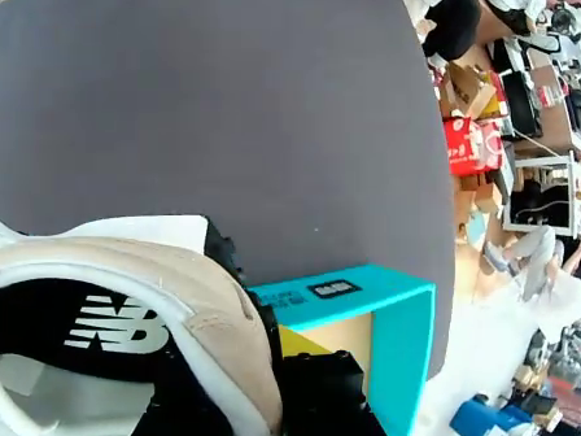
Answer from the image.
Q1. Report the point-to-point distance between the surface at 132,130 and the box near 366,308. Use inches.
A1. 14.2

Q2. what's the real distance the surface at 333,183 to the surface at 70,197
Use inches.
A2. 15.0

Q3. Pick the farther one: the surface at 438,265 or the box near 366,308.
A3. surface at 438,265

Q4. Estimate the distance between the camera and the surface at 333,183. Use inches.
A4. 15.9

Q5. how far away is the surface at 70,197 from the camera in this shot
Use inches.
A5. 11.2

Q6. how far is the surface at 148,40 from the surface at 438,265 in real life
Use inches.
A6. 25.4

